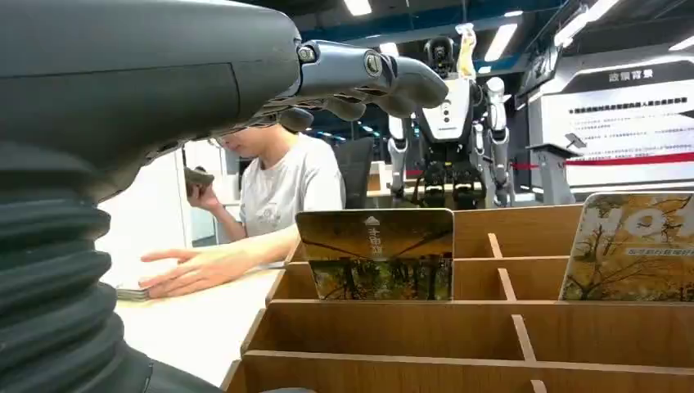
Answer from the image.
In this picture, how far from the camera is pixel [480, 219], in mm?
160
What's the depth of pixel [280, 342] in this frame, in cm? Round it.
14
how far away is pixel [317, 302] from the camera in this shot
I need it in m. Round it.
0.13
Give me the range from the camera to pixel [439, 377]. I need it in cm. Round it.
10
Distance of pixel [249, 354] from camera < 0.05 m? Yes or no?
No
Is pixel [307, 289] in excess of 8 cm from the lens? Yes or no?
Yes
